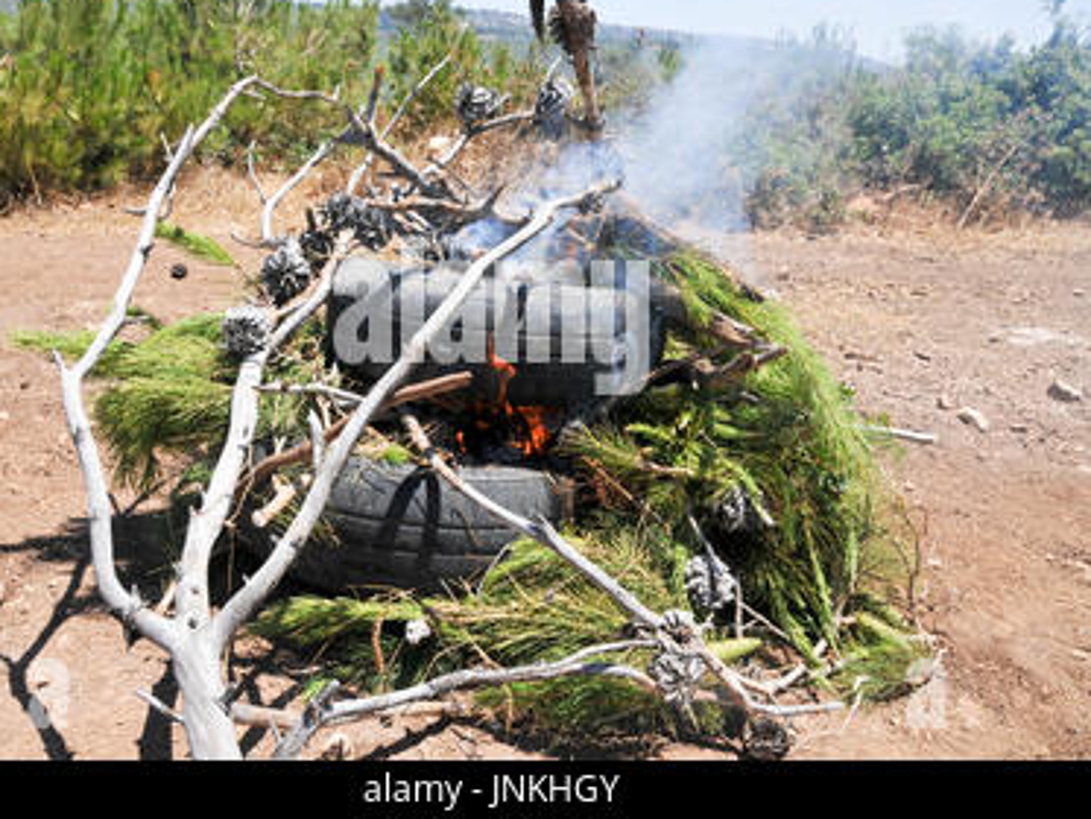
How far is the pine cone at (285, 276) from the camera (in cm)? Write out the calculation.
Edge pixels: (263, 290), (308, 260)
True size ≈ 17.4 cm
Apparent size = √((308 - 263)² + (290 - 260)²) = 54 px
Focal length ≈ 910 px
Distance = focal length × true size / apparent size = 910 × 17.4 / 54 = 293.2 cm
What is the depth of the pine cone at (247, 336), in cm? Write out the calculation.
Edge pixels: (241, 305), (241, 361)
True size ≈ 16.1 cm
Apparent size = 361 - 305 = 56 px
Distance = focal length × true size / apparent size = 910 × 16.1 / 56 = 261.6 cm
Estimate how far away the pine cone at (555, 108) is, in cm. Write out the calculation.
Edge pixels: (555, 77), (553, 139)
True size ≈ 22.1 cm
Apparent size = √((555 - 553)² + (139 - 77)²) = 62 px
Distance = focal length × true size / apparent size = 910 × 22.1 / 62 = 324.4 cm
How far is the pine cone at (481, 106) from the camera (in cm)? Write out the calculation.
Edge pixels: (456, 102), (505, 102)
True size ≈ 18.6 cm
Apparent size = 505 - 456 = 49 px
Distance = focal length × true size / apparent size = 910 × 18.6 / 49 = 345.4 cm
